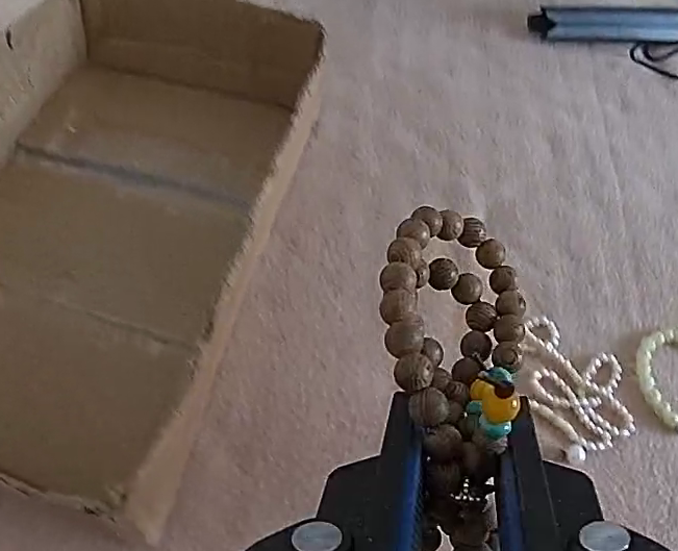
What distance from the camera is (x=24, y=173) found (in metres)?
0.317

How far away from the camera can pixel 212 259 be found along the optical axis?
0.979 feet

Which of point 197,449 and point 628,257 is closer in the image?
point 197,449

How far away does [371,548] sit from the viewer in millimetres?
78

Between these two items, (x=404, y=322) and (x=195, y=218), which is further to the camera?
(x=195, y=218)

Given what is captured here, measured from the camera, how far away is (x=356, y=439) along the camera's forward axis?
260 mm

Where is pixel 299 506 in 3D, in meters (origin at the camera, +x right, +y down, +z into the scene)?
(-0.018, 0.090, 0.242)

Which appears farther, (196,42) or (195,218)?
(196,42)

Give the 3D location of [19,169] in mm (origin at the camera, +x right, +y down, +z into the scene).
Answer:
(-177, -55, 318)

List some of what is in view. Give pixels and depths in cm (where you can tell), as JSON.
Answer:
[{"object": "wooden bead strand", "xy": [449, 314]}, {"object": "cardboard box", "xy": [246, 241], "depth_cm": 23.4}, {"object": "blanket", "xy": [558, 178], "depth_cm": 35.7}]

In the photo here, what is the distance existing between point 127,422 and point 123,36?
9.07 inches

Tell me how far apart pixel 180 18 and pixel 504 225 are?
0.216 m

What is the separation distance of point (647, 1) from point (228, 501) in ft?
1.780

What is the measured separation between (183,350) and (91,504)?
0.102m

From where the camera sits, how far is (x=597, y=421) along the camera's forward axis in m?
0.269

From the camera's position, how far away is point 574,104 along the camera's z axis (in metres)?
0.401

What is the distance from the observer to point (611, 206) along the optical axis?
0.349 meters

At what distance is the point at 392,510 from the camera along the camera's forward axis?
83 millimetres
